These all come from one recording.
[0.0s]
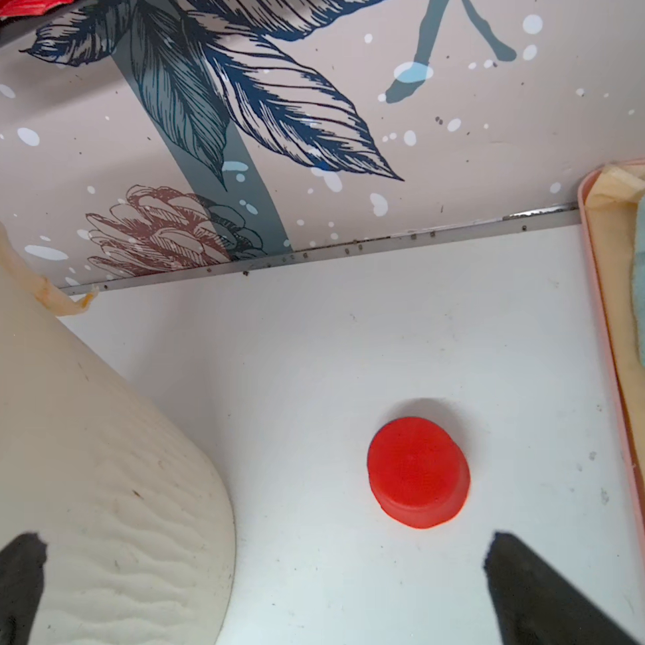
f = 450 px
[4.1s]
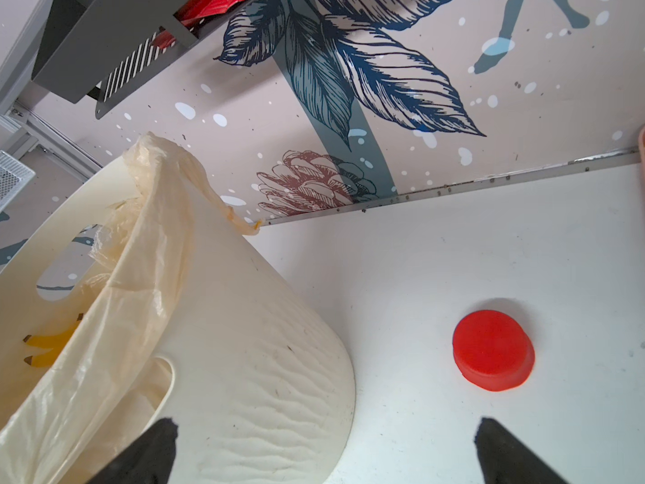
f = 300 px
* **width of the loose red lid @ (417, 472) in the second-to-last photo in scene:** 0.07 m.
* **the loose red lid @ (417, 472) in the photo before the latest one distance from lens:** 0.32 m.
